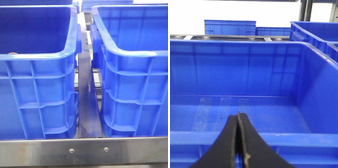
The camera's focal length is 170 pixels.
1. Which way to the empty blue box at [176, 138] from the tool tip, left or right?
Pretty sure it's left.
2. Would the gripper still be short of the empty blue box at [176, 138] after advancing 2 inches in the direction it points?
No.
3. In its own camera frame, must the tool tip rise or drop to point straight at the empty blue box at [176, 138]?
Down.
